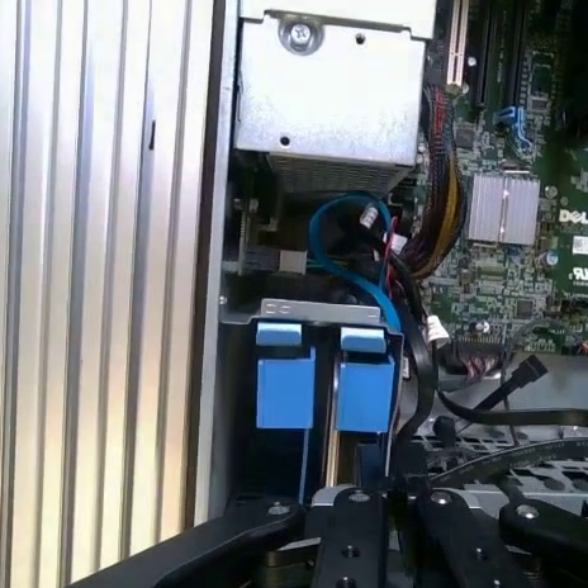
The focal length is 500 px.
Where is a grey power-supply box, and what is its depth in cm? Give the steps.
Pixel: (328, 83)
Edges: (238, 96), (420, 96)
Span in pixels = 420 - 238 = 182 px
True span ≈ 6.1 cm
Distance from the camera = focal length · true span / span in pixels = 500 · 6.1 / 182 = 16.8 cm
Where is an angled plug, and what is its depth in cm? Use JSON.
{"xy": [527, 370], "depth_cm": 30.6}
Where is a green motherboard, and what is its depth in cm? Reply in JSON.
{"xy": [575, 254], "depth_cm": 32.9}
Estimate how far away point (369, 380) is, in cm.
18.7
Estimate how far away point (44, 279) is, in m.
0.323
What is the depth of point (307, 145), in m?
0.169
